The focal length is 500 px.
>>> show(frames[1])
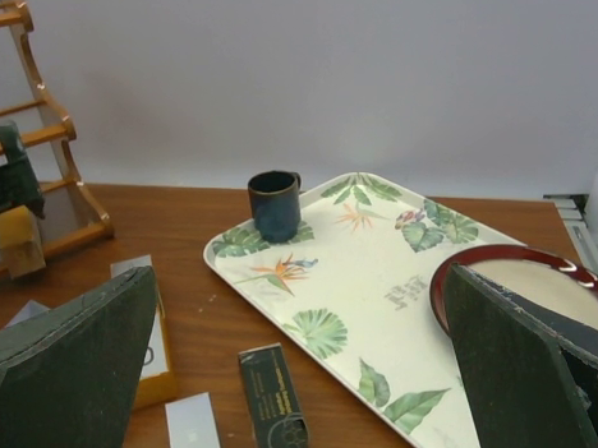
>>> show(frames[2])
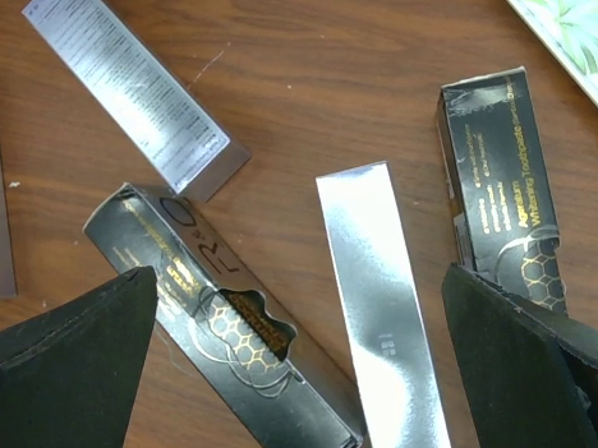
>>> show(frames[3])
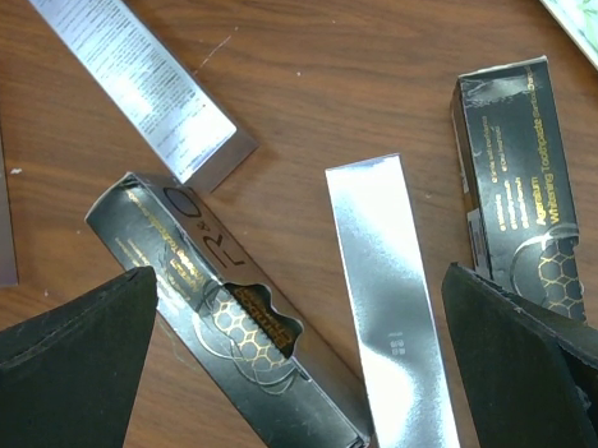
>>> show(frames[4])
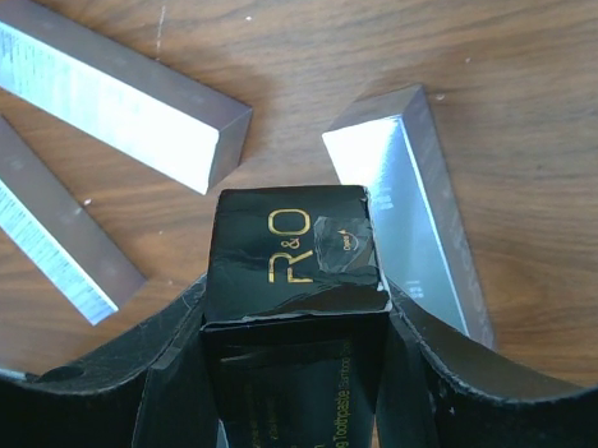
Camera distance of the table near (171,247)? Around 0.376 m.
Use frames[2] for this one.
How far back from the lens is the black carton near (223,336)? Around 0.259 m.
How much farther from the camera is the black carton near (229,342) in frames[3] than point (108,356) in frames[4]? 0.170 m.
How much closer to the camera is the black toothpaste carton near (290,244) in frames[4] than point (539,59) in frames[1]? 0.536 m.
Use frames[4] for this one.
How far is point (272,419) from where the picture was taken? Around 0.124 m.
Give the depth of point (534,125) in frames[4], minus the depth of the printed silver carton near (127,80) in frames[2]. -0.066 m.
